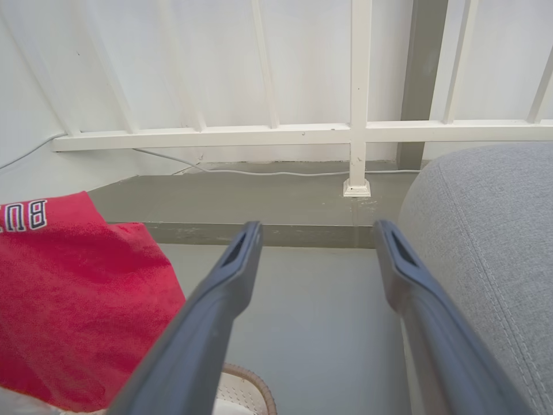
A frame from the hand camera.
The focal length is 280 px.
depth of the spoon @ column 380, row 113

This photo doesn't show any spoon.

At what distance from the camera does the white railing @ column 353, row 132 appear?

63.8 cm

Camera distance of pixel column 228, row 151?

100.2 cm

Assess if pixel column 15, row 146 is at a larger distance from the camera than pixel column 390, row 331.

yep

